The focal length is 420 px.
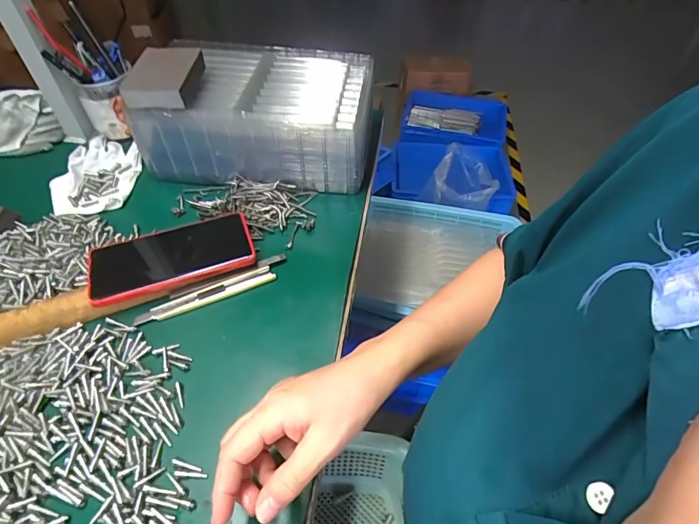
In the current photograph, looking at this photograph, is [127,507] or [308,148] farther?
[308,148]

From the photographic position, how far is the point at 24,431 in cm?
33.9

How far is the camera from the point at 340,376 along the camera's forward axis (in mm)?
294

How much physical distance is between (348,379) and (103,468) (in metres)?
0.208

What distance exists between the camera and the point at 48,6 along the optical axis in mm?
1681

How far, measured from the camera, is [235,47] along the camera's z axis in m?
0.554

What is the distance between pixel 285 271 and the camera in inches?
18.07

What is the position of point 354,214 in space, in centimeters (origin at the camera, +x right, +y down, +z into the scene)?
(0.6, -5.8, 51.7)

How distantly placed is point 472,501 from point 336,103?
1.394ft

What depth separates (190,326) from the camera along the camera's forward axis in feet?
1.342

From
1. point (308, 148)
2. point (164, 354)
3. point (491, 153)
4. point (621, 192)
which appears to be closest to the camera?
point (621, 192)

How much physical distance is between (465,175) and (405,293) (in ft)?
1.974

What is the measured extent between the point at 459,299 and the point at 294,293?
0.566ft

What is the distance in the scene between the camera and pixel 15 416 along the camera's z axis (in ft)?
1.135

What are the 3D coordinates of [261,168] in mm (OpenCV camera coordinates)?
(-110, -117, 527)

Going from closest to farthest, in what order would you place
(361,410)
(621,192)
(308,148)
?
1. (621,192)
2. (361,410)
3. (308,148)

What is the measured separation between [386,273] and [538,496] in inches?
24.37

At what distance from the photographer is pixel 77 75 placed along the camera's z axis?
522 mm

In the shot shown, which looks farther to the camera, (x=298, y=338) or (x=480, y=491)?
(x=298, y=338)

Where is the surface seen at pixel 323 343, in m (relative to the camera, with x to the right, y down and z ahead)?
(-0.024, 0.078, 0.401)

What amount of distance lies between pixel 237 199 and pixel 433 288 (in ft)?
1.365

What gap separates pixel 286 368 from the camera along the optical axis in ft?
1.277

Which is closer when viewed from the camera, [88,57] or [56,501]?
[56,501]
